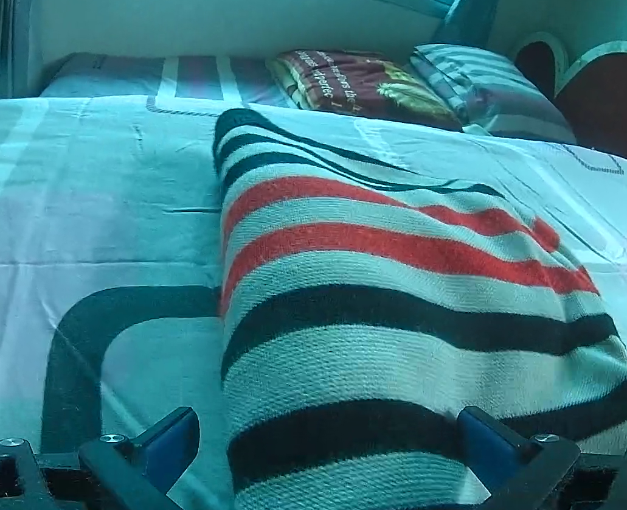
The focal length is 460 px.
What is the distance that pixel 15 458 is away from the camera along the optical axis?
7.4 centimetres

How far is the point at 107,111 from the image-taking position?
0.389 m

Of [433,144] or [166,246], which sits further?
[433,144]

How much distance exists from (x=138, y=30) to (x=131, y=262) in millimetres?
1654

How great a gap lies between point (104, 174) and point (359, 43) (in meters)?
1.766

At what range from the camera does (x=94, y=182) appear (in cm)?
29.8

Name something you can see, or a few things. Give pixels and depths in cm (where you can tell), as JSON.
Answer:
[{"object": "striped pillow", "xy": [486, 79], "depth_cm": 143.0}, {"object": "red blanket", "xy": [365, 86], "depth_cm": 131.0}, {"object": "striped sweater", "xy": [390, 310]}, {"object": "heart-shaped headboard", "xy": [615, 97], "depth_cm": 138.6}]

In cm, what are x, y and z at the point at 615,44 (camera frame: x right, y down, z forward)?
(117.6, -89.2, 135.9)

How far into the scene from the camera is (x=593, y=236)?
41.8 cm

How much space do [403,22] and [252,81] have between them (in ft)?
2.655

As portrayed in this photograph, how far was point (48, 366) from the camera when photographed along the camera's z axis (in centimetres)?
17.6

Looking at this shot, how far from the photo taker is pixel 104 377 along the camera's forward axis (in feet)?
0.590

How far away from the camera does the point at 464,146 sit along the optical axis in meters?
0.497

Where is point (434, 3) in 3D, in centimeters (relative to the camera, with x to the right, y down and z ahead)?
(53.5, -117.8, 179.8)

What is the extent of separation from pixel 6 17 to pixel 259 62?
40.03 inches

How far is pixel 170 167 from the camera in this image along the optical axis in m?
0.333

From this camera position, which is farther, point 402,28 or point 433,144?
point 402,28

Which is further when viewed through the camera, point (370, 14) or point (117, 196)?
point (370, 14)
